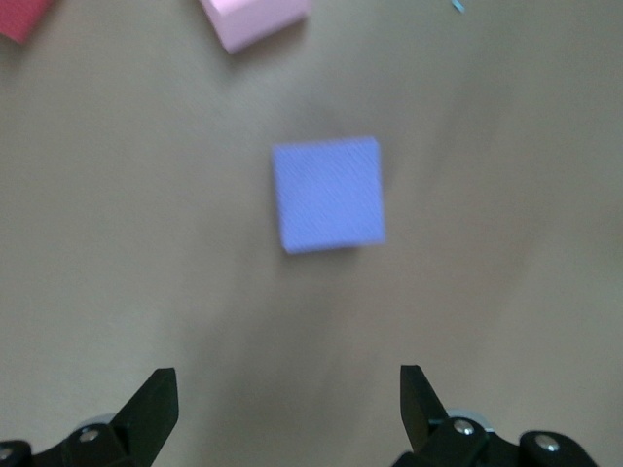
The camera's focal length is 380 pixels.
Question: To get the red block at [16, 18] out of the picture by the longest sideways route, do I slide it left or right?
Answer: right

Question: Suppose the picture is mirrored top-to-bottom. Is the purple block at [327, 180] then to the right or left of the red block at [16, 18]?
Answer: right

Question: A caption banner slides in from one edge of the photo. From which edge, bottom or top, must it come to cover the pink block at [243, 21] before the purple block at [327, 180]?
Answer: top

